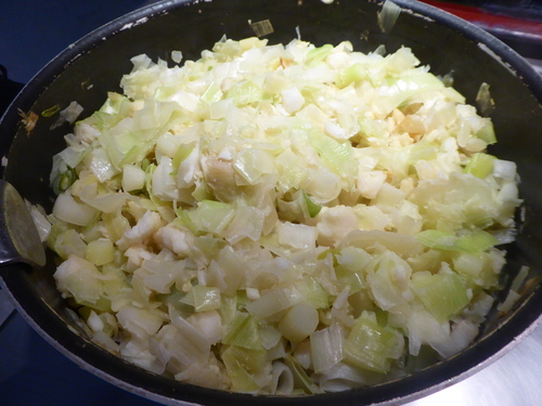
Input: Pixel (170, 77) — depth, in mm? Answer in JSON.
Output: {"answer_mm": 361}
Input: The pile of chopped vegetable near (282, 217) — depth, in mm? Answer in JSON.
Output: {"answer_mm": 290}
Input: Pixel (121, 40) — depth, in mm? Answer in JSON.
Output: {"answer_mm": 339}
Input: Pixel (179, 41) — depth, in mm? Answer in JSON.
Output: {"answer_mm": 368}
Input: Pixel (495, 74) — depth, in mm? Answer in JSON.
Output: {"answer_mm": 318}
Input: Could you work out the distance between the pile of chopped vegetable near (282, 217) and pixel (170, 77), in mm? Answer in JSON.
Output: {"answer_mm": 132}
